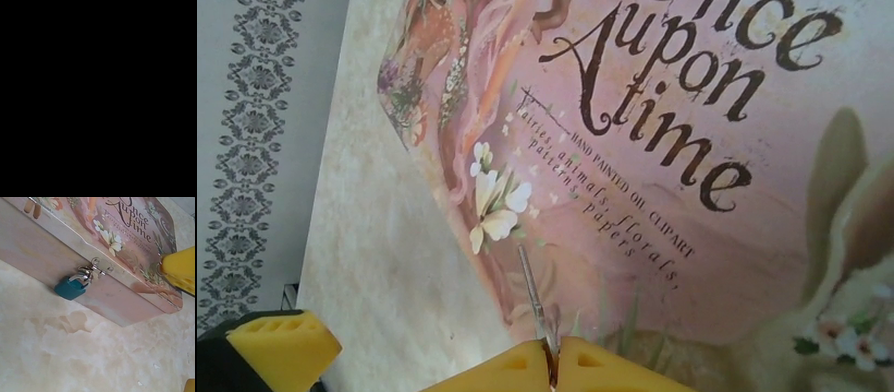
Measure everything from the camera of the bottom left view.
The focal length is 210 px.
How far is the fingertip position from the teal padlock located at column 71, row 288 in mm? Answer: The fingertips are 134 mm from the teal padlock located at column 71, row 288.
